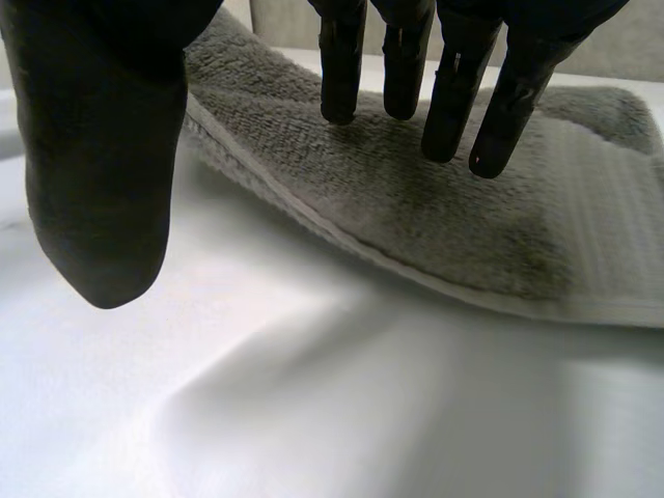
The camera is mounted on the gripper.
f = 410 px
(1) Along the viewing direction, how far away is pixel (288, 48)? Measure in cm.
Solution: About 88.7 centimetres.
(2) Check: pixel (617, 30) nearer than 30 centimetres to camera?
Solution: no
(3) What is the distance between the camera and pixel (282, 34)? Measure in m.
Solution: Its depth is about 0.890 metres.
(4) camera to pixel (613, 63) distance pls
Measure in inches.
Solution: It's 21.9 inches away.
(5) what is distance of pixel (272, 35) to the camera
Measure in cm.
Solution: Approximately 91.0 centimetres.
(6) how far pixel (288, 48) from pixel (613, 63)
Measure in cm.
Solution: Estimated: 60.9 centimetres.
